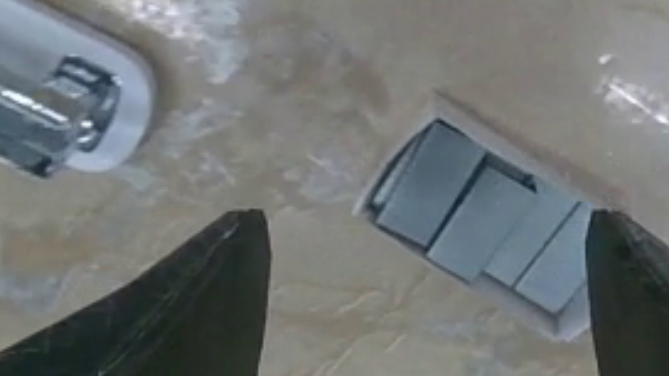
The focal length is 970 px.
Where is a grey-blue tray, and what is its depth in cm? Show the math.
Location: (485, 210)
Endpoints: (463, 278), (540, 161)
Span in the image = √((540 − 463)² + (278 − 161)²) = 140 px
Real span ≈ 3.1 cm
Depth = focal length × real span ÷ span in the image = 970 × 3.1 ÷ 140 = 21.5 cm
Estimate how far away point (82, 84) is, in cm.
20.3
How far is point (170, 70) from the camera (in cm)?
21.2
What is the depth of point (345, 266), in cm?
22.6
